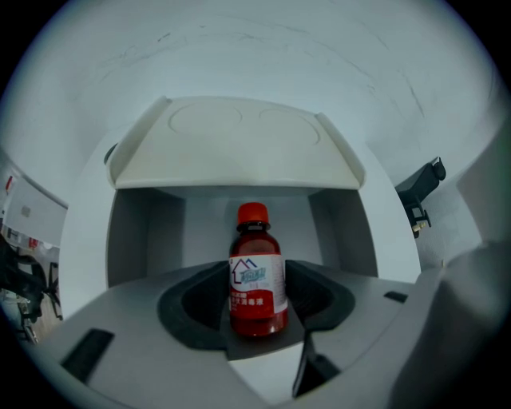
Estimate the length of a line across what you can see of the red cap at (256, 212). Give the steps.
Real size ≈ 2.4 cm
Opposite edges: (238, 213), (266, 212)
Size in pixels = sqrt((266 - 238)^2 + (213 - 212)^2) = 28 px
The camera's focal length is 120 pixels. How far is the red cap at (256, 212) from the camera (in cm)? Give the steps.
Depth = focal length * real size / size in pixels = 120 * 2.4 / 28 = 10.3 cm
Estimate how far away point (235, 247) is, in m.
0.09
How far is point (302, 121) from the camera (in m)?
0.13
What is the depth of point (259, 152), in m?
0.09
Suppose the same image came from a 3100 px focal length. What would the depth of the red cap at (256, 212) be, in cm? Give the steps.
Depth = focal length * real size / size in pixels = 3100 * 2.4 / 28 = 265.7 cm
